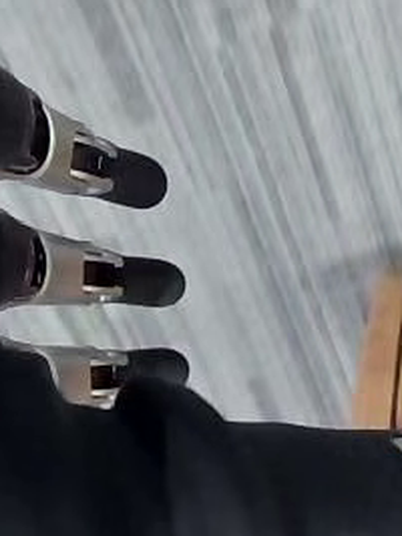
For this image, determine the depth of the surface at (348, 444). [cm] 6.4
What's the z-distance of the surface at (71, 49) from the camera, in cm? 62.4
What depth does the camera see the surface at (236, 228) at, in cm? 64.1
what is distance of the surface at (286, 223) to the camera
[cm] 62.1
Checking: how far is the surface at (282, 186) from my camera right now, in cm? 60.8
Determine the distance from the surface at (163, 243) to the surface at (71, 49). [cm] 20.2
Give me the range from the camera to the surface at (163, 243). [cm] 67.6
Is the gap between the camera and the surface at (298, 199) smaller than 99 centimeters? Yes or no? yes
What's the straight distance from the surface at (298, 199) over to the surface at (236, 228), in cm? 7.4
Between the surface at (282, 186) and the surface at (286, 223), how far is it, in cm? 3.9
